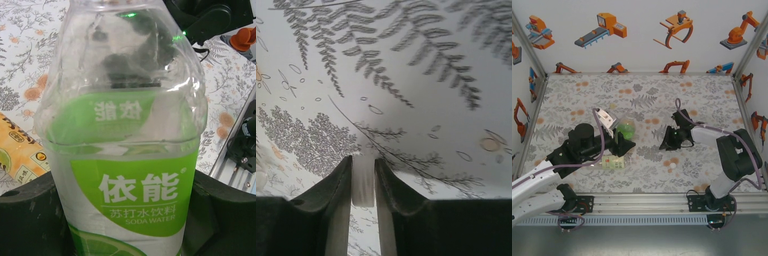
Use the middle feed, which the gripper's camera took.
### Work out how far the white bottle cap seen at <364, 181> is from the camera's viewpoint. I need it in centimetres.
Looks like 14.8 centimeters.

